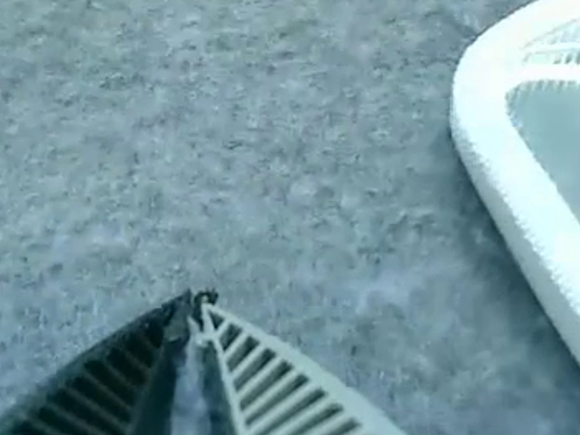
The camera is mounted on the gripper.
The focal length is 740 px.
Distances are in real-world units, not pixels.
So how far is the spot at x=523, y=336 from the spot at x=162, y=350? A rough figure will do. 84 mm
So how far is the spot at x=269, y=300 from the spot at x=251, y=304? A rough figure will do. 4 mm
So how far is the spot at x=318, y=289 from the spot at x=547, y=424? A rough figure will do. 54 mm
What's the depth of the spot at x=162, y=350 in this frame? A rough figure will do. 118 mm
camera to the spot at x=251, y=304 distance pls
A rough figure will do. 171 mm
Please report the distance between the lens and the spot at x=547, y=424. A rough figure will do. 159 mm
